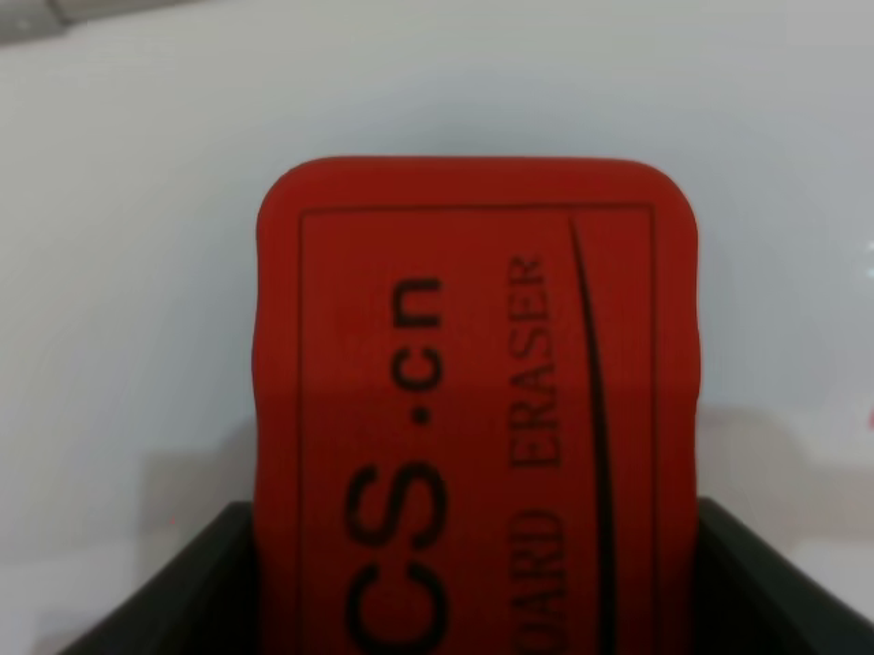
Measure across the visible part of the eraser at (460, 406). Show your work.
Physical size ≈ 4.9 cm
Edge pixels: (256, 406), (695, 406)
Size in the image = 695 - 256 = 439 px
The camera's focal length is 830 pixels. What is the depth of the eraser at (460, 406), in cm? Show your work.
Depth = focal length · physical size / size in the image = 830 · 4.9 / 439 = 9.3 cm
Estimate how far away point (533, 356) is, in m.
0.093
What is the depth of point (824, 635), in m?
0.075
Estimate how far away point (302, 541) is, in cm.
9.3
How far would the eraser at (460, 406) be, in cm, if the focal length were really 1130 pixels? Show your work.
Depth = focal length · physical size / size in the image = 1130 · 4.9 / 439 = 12.6 cm
